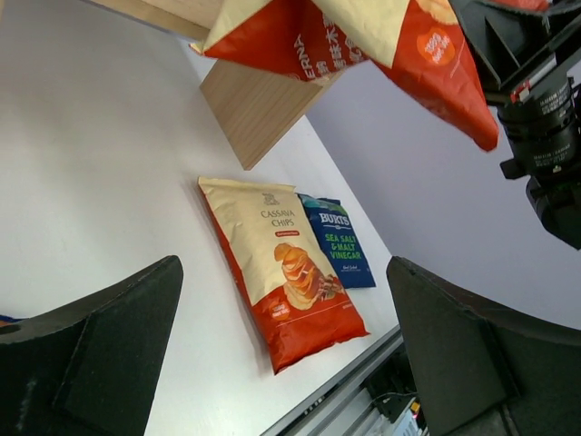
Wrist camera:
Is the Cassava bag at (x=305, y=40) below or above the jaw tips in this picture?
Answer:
In the picture, the Cassava bag at (x=305, y=40) is above the jaw tips.
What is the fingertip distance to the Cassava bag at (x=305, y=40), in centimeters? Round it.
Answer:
Estimated at 20 cm.
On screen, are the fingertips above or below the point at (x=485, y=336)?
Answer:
In the camera image, the fingertips are above the point at (x=485, y=336).
